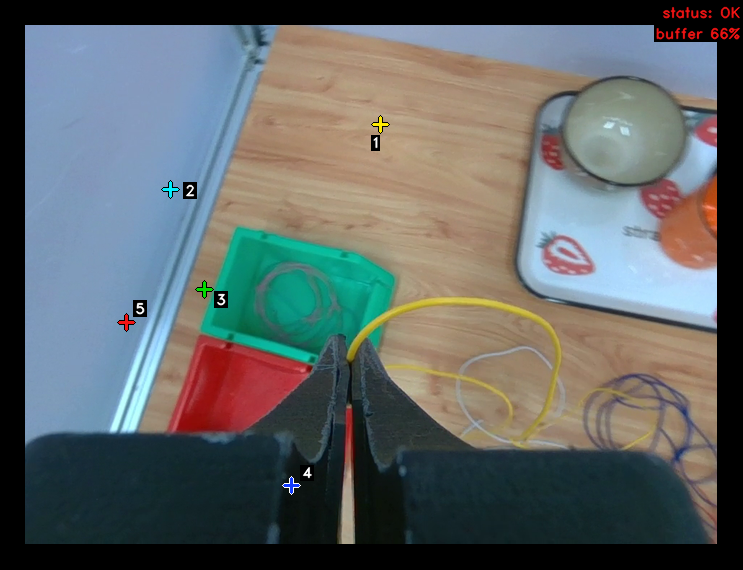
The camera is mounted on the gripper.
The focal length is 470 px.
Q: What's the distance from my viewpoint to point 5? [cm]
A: Around 57.0 cm.
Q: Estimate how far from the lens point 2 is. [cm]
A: Around 59.4 cm.
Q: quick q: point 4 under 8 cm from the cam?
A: Yes.
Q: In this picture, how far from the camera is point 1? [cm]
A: Around 60.5 cm.
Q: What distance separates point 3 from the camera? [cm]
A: Around 57.2 cm.
